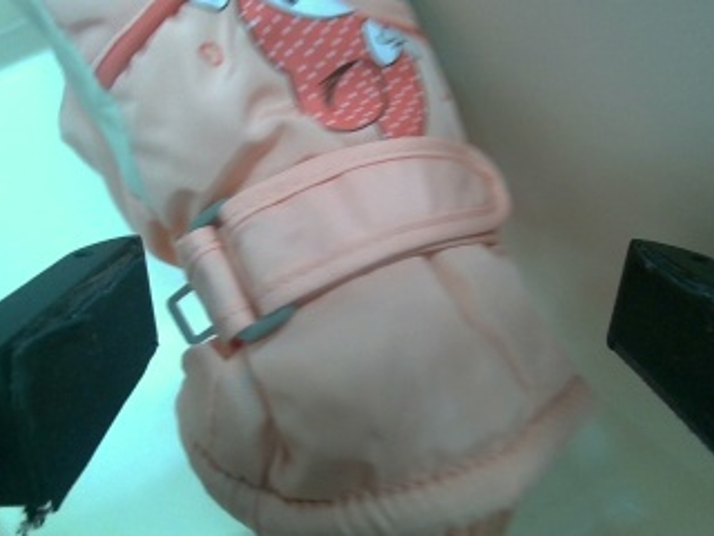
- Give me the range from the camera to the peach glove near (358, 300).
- 3.3 inches.
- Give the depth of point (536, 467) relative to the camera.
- 3.6 inches.
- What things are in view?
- A padded pink fabric item with a strap and buckle, a pale surface under it, and two dark gripper jaws.
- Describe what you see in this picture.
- A padded pink fabric item that looks like a child's winter glove or mitten, with a strap, a buckle and a red printed design, lies on a pale surface between two dark gripper jaws.
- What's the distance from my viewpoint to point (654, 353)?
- 3.3 inches.
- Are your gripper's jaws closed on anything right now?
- No, the jaws are apart with nothing clamped between their tips.
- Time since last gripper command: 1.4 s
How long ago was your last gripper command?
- The last gripper command was 1.4 s ago.
